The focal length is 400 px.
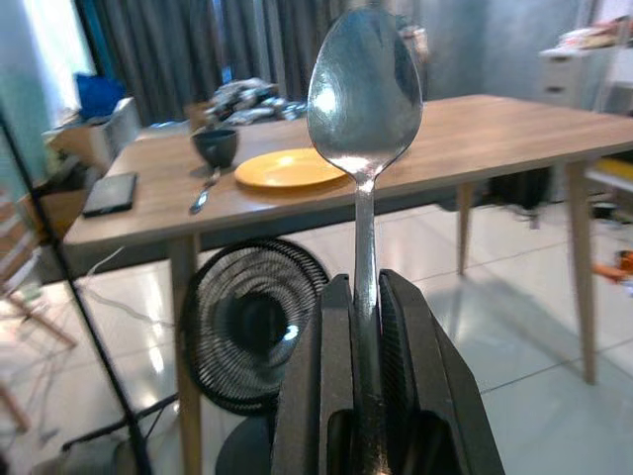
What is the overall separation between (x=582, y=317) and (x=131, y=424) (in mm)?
1048

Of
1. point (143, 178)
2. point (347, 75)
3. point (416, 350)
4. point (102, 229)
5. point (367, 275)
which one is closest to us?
point (416, 350)

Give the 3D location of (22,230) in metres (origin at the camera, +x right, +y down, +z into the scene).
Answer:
(-0.757, -0.002, 1.024)

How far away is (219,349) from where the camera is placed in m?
0.64

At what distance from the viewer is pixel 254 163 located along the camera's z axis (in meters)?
0.69

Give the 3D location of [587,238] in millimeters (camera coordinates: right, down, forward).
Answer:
(582, 17, 862)

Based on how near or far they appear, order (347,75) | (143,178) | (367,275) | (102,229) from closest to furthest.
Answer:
1. (367,275)
2. (347,75)
3. (102,229)
4. (143,178)

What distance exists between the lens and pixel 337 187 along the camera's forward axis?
0.59 metres

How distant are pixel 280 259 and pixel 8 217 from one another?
0.76 metres

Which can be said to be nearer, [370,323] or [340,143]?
[370,323]

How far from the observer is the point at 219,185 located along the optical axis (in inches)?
25.25

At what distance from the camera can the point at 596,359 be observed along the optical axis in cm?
107.1

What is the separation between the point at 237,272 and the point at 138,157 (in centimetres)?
36.6

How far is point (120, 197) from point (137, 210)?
52 mm

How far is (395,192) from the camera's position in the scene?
0.58 meters

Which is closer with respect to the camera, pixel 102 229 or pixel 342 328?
pixel 342 328

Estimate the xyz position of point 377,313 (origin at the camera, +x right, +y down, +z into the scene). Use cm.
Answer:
(1.3, 1.8, 9.0)

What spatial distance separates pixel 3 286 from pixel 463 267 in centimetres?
133.9

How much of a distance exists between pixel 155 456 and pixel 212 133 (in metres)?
0.73

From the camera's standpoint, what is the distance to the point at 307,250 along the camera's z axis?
71.7cm

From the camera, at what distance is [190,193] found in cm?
61.9

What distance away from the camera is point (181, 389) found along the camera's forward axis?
0.66 metres
